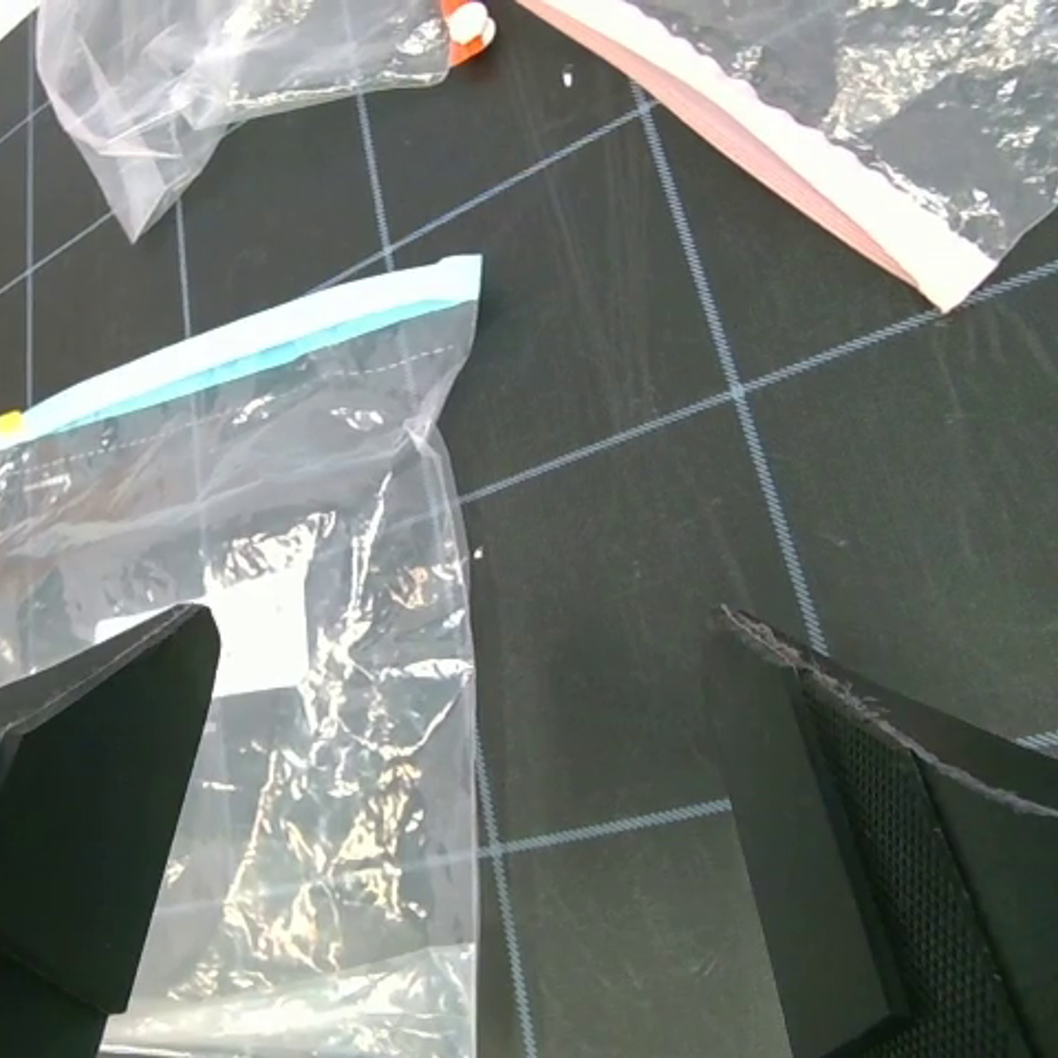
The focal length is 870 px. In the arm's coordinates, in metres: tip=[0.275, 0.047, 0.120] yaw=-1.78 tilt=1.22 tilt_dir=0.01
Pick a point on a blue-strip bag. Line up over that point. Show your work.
Blue-strip bag: at (292, 574)
Where the gripper would land: (659, 689)
Offset right in the image ≈ -0.133 m
Offset up in the image ≈ 0.046 m
Image right, in the arm's axes = (cos(yaw), sin(yaw)) = (cos(-1.78), sin(-1.78)) = (-0.208, -0.978)
Image up, in the arm's axes = (-sin(yaw), cos(yaw)) = (0.978, -0.208)
Move = offset right * image right + offset up * image up = -0.133 * (-0.208, -0.978) + 0.046 * (0.978, -0.208) = (0.073, 0.121) m
New position = tip + move = (0.275, 0.047) + (0.073, 0.121) = (0.348, 0.168) m
Length of the move = sqrt(0.073^2 + 0.121^2) = 0.141 m
Lined up before the move (within 0.02 m)? 0.141 >= 0.02, so no
